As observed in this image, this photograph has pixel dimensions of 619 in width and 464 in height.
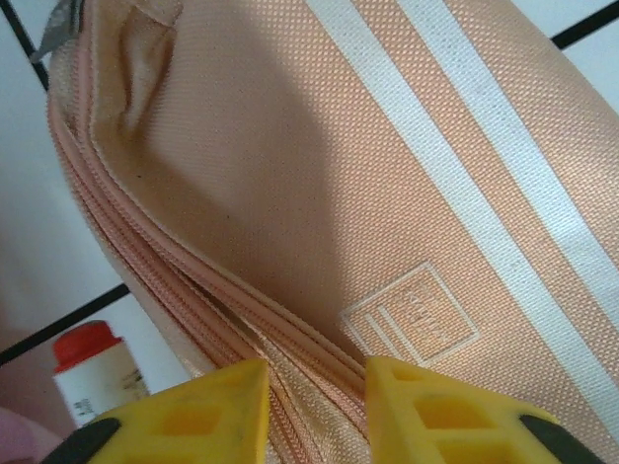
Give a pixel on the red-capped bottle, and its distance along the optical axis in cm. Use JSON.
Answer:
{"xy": [91, 374], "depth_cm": 8.6}

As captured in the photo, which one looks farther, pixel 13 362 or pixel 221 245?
pixel 13 362

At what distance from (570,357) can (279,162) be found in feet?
0.284

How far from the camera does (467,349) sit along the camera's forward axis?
0.099 m

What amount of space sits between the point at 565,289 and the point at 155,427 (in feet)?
0.309

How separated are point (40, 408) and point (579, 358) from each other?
0.163m

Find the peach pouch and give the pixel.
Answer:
(407, 172)

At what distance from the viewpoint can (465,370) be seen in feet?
0.327

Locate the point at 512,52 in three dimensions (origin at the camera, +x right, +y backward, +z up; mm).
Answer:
(47, -90, 41)

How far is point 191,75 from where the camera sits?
0.334 feet

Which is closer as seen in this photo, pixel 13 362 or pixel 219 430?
pixel 219 430

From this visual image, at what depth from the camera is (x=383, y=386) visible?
0.074m

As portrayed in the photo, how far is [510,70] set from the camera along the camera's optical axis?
3.54 inches

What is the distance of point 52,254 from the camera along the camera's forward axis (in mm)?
123

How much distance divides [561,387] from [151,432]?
95mm

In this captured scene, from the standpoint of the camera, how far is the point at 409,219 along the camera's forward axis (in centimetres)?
9.8

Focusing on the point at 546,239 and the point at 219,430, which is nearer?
the point at 219,430

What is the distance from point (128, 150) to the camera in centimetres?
10.2

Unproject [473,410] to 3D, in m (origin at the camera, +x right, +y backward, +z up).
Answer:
(0.029, -0.067, -0.031)
